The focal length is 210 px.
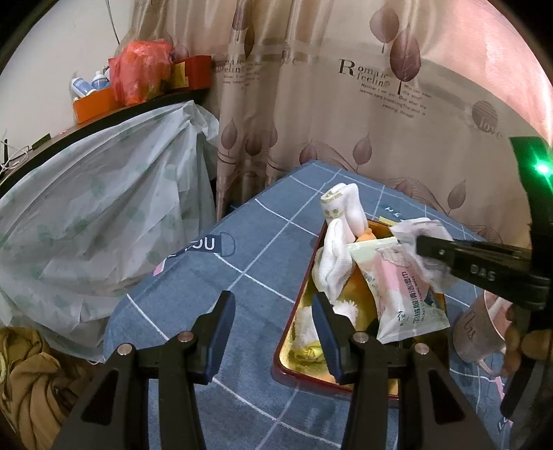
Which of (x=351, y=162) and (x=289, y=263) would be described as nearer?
(x=289, y=263)

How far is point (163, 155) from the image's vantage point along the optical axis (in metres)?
0.553

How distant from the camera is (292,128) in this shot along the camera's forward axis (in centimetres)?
52.1

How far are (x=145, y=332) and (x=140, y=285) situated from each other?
0.068 metres

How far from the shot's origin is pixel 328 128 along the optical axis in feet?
1.640

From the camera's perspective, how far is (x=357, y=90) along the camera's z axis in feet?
1.276

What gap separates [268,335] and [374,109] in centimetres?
51.6

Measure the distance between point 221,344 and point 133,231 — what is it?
2.111 feet

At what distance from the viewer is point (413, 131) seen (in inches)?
14.78

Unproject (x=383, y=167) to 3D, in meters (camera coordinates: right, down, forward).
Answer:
(0.285, -0.183, 0.476)

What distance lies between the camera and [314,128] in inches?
20.50

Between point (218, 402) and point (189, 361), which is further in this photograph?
point (218, 402)

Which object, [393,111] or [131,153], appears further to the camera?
[131,153]

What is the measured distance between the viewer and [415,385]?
46 millimetres

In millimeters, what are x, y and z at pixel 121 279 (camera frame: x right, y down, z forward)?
(-498, 135, 559)

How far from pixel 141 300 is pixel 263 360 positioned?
0.161 meters

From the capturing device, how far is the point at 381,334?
0.570ft

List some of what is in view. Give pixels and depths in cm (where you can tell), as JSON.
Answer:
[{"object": "tray", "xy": [287, 359]}, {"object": "pink-and-white wet-wipe pack", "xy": [401, 297], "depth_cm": 17.6}, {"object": "pink mug", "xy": [477, 332]}, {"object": "paper band", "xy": [340, 208]}]
